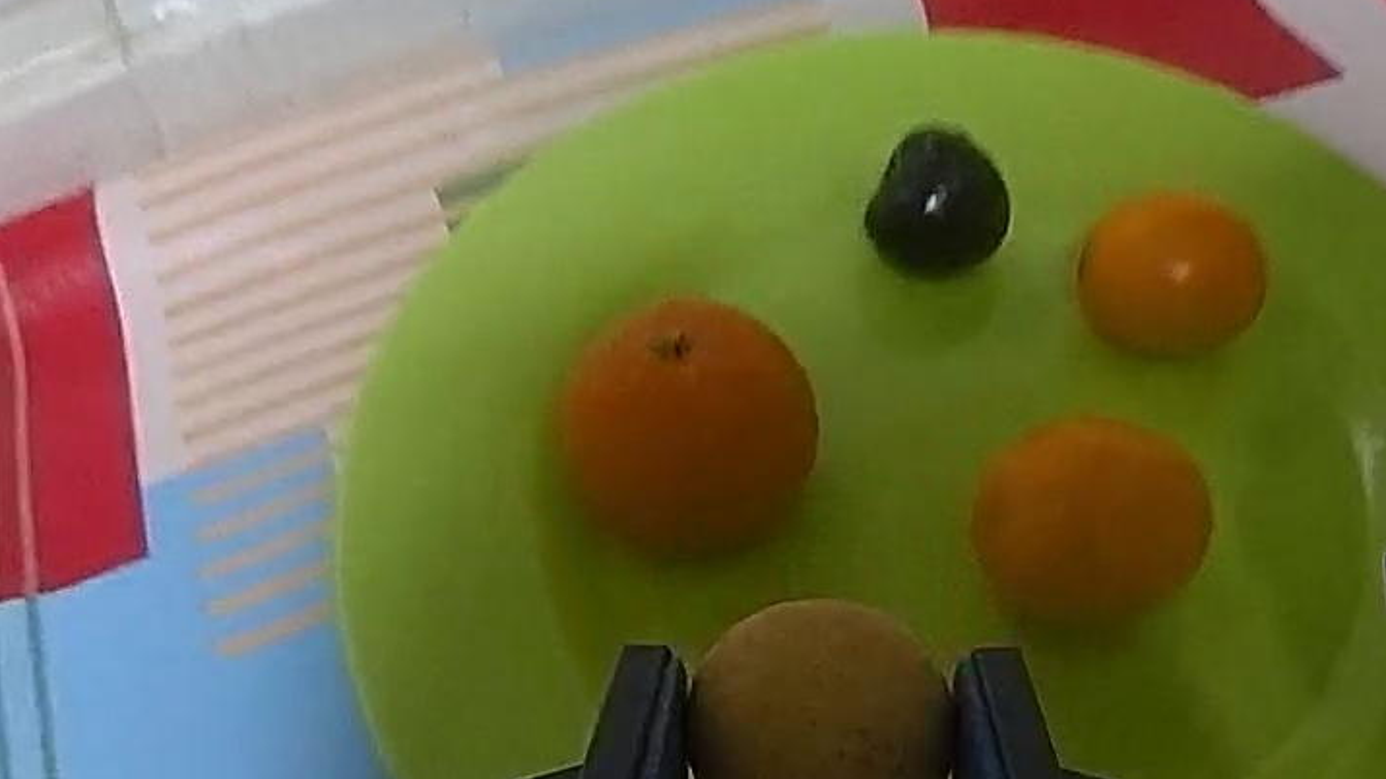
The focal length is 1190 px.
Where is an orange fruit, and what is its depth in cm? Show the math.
Pixel: (687, 415)
Edge pixels: (636, 312), (742, 547)
Apparent span = √((742 - 636)² + (547 - 312)²) = 258 px
True span ≈ 4.0 cm
Distance = focal length · true span / apparent span = 1190 · 4.0 / 258 = 18.4 cm
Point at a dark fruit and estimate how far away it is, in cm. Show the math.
Pixel: (945, 206)
Edge pixels: (909, 272), (973, 144)
Apparent span = √((973 - 909)² + (272 - 144)²) = 143 px
True span ≈ 2.7 cm
Distance = focal length · true span / apparent span = 1190 · 2.7 / 143 = 22.5 cm
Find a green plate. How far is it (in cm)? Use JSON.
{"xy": [1311, 756], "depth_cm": 16.6}
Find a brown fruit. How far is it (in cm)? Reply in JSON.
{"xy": [815, 704], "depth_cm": 10.9}
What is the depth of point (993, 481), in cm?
17.6
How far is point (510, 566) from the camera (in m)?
0.18
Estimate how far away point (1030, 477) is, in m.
0.17
